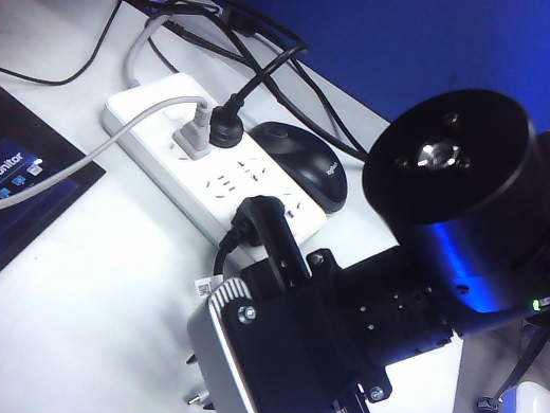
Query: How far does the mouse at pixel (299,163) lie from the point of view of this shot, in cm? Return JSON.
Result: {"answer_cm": 42.1}
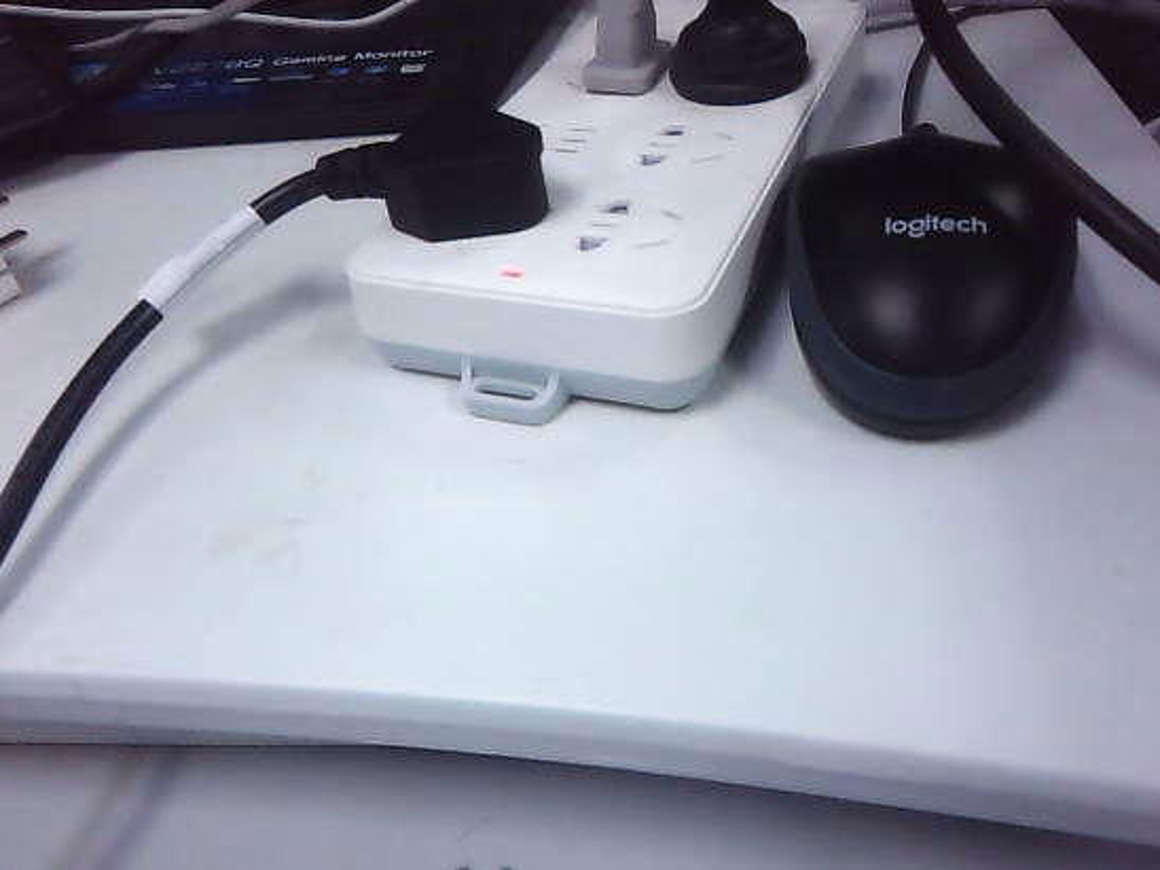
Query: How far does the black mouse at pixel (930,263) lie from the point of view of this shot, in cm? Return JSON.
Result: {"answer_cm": 19.1}
